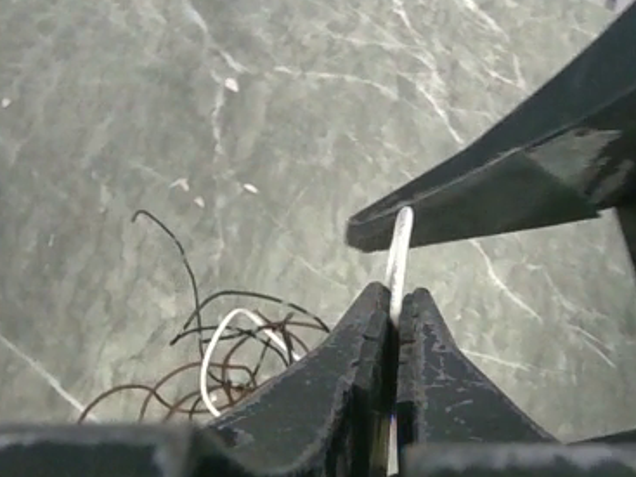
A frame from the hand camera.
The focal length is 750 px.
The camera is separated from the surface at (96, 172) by 46.8 centimetres.
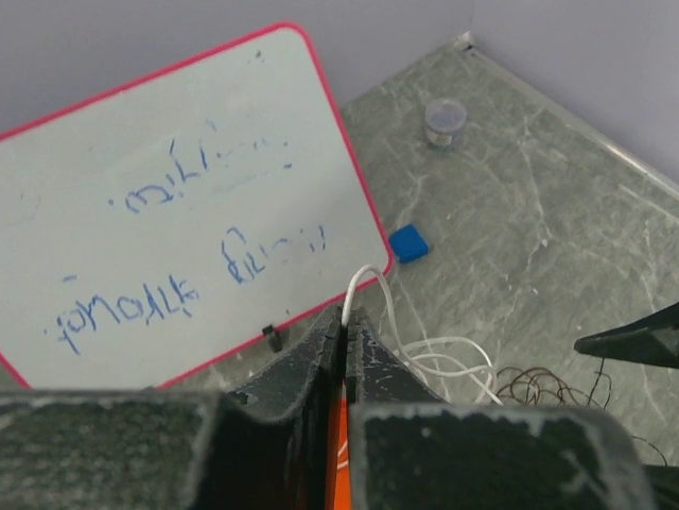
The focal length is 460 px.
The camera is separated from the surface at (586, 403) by 50.0 centimetres.
